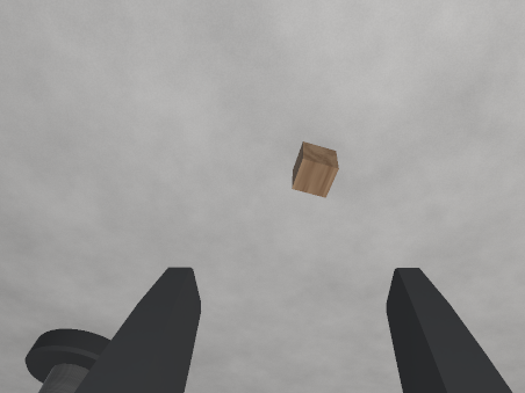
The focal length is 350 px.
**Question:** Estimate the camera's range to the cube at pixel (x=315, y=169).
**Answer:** 8 in.

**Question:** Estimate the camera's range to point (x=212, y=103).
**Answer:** 8 in.

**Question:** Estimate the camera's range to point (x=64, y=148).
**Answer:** 9 in.

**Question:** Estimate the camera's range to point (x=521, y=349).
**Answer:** 12 in.

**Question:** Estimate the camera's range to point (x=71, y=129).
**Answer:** 9 in.

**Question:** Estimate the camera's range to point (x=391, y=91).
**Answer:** 7 in.

